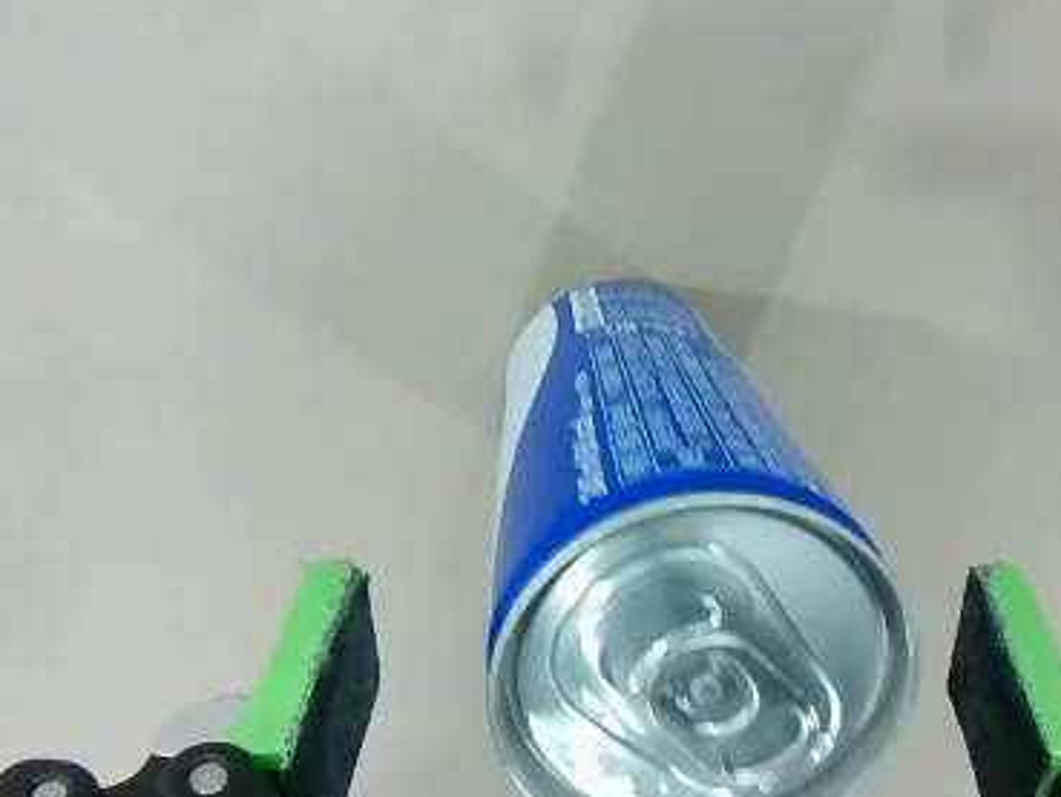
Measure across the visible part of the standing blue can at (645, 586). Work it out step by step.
Actual span ≈ 4.8 cm
Edges: (490, 706), (806, 462)
Apparent span = √((806 - 490)² + (706 - 462)²) = 399 px
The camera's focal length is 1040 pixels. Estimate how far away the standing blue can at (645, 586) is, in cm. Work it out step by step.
Distance from the camera = focal length · actual span / apparent span = 1040 · 4.8 / 399 = 12.5 cm
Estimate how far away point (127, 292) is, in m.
0.220
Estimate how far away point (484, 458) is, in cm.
24.0
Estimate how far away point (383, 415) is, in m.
0.235
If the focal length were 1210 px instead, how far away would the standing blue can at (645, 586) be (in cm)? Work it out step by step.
Distance from the camera = focal length · actual span / apparent span = 1210 · 4.8 / 399 = 14.6 cm
